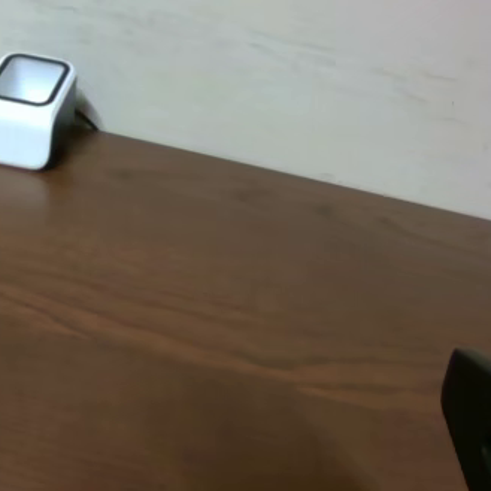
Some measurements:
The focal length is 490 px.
Aligning the TCP with the small white scanner requires a shift to the left.
The remaining forward travel before the fingers are even with the small white scanner is 41.3 centimetres.
